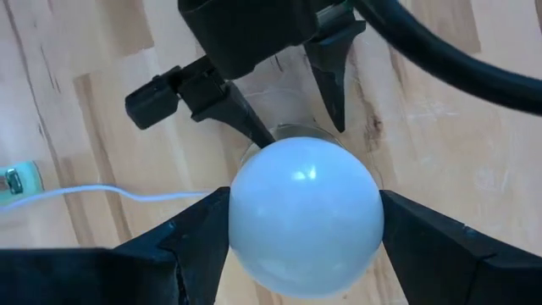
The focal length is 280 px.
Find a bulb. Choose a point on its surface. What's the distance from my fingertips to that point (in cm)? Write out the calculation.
Where the fingertips would meet: at (298, 203), depth ≈ 11.0 cm
Bulb: at (303, 216), depth ≈ 8.8 cm
Forward = object depth - fingertip depth = 8.8 - 11.0 = -2.2 cm
Right of the fingertips ≈ 0.0 cm
Down from the fingertips ≈ 0.1 cm
Distance = √(forward² + right² + down²) = √((-2.2)² + 0.0² + 0.1²) = 2.2 cm
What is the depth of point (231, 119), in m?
0.176
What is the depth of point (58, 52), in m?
0.250
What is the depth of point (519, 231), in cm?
21.4
